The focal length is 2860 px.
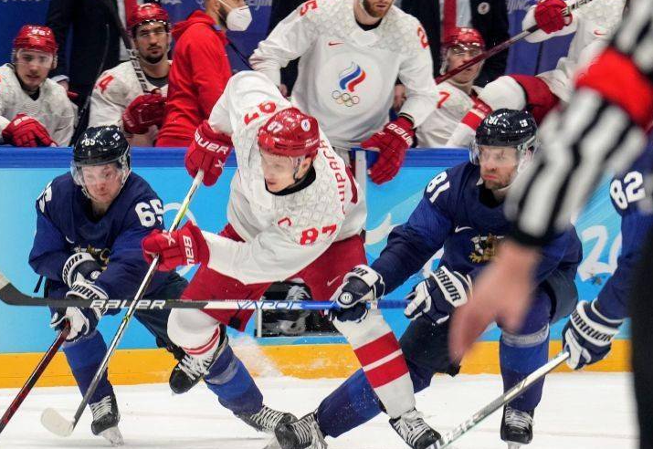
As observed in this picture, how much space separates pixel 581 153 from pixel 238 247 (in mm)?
5178

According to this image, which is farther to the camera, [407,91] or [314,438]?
[407,91]

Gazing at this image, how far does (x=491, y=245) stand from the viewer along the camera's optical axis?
7991mm

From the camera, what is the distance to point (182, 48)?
1037 centimetres

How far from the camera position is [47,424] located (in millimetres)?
7943

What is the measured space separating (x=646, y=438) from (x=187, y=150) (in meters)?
6.46

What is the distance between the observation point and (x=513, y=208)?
3.17 m

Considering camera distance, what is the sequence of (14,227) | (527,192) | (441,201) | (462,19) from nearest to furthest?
1. (527,192)
2. (441,201)
3. (14,227)
4. (462,19)

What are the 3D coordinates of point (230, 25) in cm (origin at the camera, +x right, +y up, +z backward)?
(-36, 74, -1068)

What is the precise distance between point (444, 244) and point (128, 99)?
2880mm

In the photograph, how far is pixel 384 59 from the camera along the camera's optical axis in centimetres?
1032

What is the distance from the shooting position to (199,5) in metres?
13.3

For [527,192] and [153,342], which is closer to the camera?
[527,192]

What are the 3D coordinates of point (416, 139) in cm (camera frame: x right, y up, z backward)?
(36, 34, -1129)

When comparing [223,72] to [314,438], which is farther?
[223,72]

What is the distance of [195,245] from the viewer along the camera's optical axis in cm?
808

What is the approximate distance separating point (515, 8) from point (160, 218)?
539cm

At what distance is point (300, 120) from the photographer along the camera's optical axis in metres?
7.62

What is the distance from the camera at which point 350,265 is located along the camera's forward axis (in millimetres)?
8401

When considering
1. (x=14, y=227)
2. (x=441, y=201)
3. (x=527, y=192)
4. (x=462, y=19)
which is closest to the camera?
(x=527, y=192)

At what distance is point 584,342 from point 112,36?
4.84m

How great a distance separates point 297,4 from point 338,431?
3609 millimetres

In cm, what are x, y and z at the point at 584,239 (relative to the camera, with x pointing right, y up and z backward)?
(98, -6, -1089)
